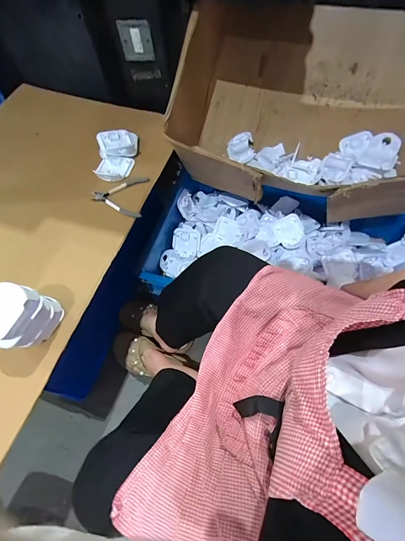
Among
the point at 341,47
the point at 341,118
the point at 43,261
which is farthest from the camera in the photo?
the point at 341,118

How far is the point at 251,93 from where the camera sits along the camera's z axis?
0.919 meters

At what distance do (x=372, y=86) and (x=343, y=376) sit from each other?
1024 mm

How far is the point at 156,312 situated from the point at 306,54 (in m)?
0.853

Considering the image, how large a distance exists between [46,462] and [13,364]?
0.395 m

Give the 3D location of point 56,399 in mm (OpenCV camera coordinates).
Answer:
(-410, 361, 826)

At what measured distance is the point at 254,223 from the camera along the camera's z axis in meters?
0.973

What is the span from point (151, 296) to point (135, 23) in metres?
0.696

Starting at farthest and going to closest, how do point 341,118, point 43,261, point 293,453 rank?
point 341,118 → point 43,261 → point 293,453

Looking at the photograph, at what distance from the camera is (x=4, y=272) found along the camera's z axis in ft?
2.143

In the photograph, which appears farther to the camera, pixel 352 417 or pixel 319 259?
pixel 319 259

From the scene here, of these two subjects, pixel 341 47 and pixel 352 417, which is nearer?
pixel 352 417

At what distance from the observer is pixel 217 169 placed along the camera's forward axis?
756 mm

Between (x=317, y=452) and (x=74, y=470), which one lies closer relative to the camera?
(x=317, y=452)

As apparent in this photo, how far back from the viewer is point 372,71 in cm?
84.2

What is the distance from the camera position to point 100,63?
83.1 centimetres

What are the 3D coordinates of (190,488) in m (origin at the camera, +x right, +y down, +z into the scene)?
(-0.017, 0.303, 0.409)

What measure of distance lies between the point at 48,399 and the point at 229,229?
2.382ft

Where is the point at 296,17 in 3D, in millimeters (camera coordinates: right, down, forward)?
(208, -561, 652)

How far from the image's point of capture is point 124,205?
697mm

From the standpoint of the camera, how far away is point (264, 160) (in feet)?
2.879

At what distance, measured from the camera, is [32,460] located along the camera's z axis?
75.7 cm

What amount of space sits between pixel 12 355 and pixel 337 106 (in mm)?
1030
